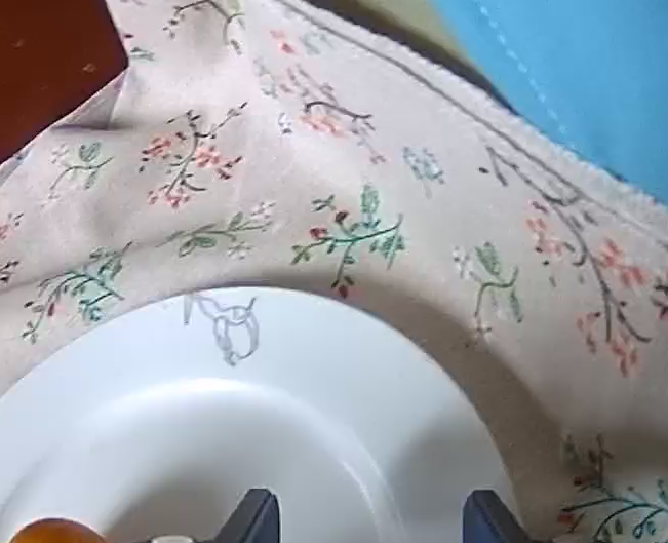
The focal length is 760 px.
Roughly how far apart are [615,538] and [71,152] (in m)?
0.278

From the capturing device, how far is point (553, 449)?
184 millimetres

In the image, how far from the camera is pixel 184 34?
0.304 metres

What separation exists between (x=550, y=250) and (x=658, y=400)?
4.0 centimetres

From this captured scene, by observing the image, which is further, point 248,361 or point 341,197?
point 341,197

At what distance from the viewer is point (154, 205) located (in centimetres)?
31.2

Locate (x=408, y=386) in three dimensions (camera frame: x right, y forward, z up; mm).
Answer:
(20, 199, -30)

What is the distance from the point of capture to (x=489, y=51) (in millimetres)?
132

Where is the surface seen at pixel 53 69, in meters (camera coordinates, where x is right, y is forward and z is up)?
(-0.133, 0.337, 0.097)

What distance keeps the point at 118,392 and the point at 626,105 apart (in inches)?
7.40

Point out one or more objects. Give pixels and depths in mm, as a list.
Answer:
- plate (213, 389): 231 mm

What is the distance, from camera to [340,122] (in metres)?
0.240

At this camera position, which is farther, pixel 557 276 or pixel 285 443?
pixel 285 443

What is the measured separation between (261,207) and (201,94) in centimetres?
8.3

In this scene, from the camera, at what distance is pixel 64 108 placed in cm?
35.1

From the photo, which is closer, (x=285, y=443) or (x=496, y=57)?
(x=496, y=57)

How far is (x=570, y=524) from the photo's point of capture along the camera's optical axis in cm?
17.3

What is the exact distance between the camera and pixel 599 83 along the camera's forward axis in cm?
11.1
